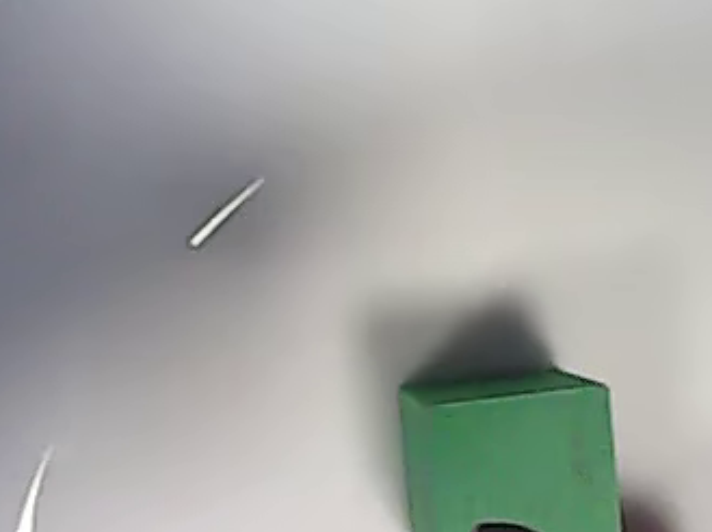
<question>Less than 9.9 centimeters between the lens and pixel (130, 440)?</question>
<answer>no</answer>
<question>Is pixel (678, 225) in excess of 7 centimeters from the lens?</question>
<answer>yes</answer>
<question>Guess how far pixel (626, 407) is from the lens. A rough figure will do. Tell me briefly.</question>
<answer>Maybe 15 centimeters.</answer>
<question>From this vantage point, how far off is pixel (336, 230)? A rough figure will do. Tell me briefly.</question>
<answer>Around 14 centimeters.</answer>
